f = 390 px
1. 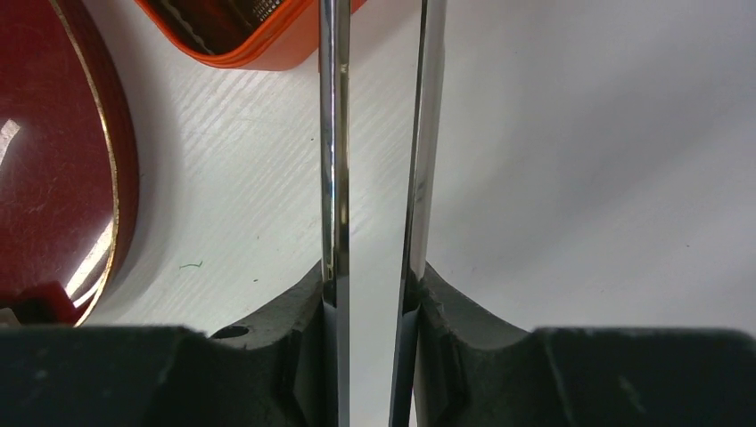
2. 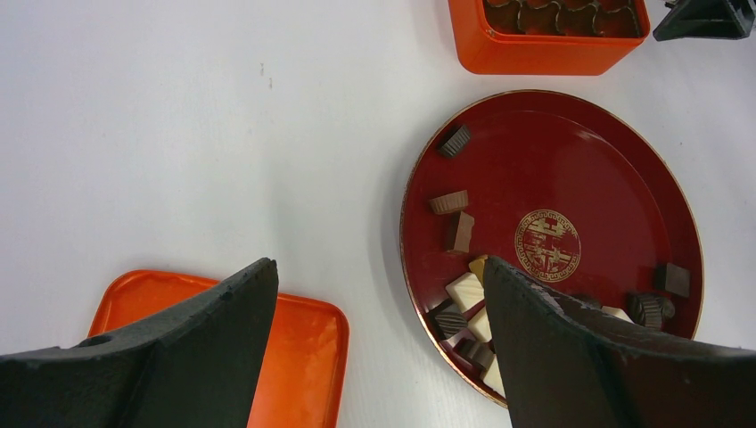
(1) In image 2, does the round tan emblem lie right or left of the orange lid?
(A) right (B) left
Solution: (A) right
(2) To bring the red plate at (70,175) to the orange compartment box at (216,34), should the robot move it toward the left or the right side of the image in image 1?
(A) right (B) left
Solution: (A) right
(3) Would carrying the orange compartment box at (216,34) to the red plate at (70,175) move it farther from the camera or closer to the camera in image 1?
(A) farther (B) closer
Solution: (A) farther
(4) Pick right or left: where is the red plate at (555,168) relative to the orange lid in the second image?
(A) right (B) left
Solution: (A) right
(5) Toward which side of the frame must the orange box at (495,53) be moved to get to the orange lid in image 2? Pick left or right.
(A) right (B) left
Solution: (B) left
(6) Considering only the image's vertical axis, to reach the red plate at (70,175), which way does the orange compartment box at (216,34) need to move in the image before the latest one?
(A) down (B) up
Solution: (A) down
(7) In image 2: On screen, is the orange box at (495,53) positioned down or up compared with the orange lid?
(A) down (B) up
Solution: (B) up
